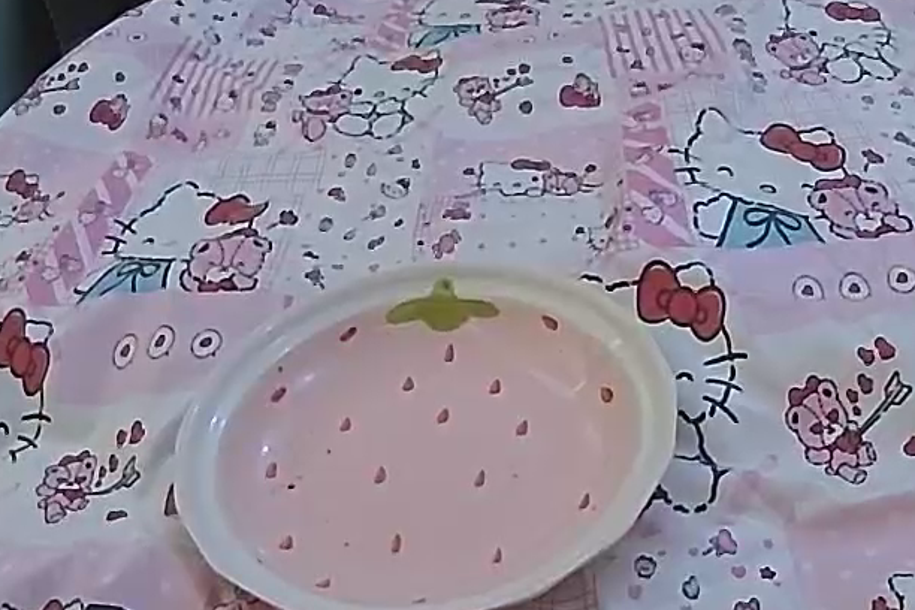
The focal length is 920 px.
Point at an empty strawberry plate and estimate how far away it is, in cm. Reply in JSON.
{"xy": [426, 455], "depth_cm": 37.8}
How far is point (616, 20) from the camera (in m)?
0.669
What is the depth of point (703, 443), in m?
0.360
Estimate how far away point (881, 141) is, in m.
0.493
